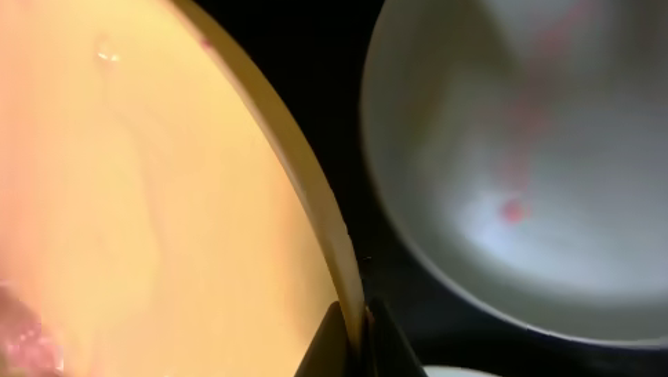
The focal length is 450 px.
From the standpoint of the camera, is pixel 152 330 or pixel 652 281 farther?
pixel 652 281

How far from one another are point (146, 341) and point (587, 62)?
199 mm

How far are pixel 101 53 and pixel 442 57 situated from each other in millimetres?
131

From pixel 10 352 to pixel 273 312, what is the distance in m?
0.110

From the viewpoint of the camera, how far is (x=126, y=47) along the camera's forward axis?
0.378ft

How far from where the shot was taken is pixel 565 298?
7.80 inches

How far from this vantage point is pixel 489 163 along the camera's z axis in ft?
0.659

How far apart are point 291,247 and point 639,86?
163mm

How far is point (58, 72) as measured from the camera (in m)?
0.129

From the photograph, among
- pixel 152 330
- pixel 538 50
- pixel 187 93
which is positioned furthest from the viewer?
pixel 538 50

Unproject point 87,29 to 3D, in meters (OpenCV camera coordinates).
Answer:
(-0.065, -0.042, 0.118)

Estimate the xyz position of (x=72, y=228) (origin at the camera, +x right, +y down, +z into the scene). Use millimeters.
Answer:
(-84, 13, 147)

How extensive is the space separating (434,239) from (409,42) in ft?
0.295

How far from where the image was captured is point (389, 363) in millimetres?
66

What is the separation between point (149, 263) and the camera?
5.40 inches

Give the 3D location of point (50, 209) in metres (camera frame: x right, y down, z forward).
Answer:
(-0.093, 0.007, 0.148)

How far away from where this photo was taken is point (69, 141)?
0.450ft

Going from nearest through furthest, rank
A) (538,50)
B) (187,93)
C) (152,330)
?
(187,93) < (152,330) < (538,50)

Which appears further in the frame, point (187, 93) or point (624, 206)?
point (624, 206)

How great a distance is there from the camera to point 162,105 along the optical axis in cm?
11.7

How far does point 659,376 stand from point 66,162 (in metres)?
0.246

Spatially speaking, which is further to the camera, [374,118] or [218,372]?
[374,118]

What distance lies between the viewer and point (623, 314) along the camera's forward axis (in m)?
0.193
